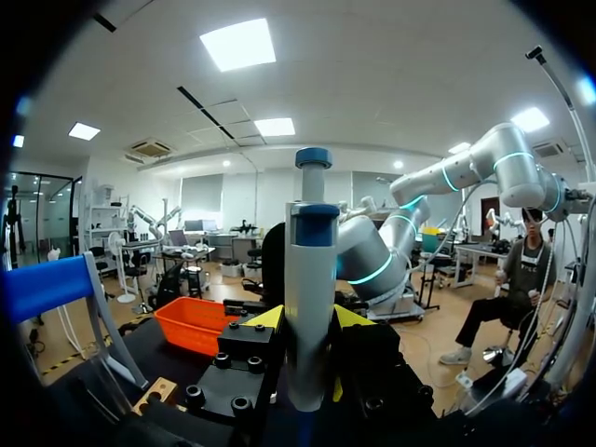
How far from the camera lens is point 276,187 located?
516.9cm

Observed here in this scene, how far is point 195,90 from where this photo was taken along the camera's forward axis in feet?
5.169

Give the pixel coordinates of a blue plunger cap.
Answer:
[314,156]

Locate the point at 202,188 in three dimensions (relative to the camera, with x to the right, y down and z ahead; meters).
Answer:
(-3.161, -1.348, 5.303)

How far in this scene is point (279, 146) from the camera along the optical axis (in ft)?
11.670

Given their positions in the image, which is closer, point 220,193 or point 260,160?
point 260,160

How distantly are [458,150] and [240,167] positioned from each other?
5.152 metres

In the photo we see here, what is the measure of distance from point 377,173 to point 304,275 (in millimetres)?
5631

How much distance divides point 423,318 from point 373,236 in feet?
7.153

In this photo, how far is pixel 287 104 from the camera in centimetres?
219.6

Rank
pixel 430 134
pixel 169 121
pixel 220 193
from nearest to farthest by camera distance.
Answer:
1. pixel 169 121
2. pixel 430 134
3. pixel 220 193

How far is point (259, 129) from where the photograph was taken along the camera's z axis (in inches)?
112.46

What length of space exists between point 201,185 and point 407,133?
218.23 inches

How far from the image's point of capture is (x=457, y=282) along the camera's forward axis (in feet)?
8.754

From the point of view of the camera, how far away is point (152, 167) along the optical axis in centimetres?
358.3

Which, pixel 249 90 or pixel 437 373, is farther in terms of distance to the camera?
pixel 249 90

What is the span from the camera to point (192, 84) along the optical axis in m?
1.441

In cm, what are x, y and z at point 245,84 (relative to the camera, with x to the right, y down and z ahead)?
(-68.5, -166.2, 166.7)
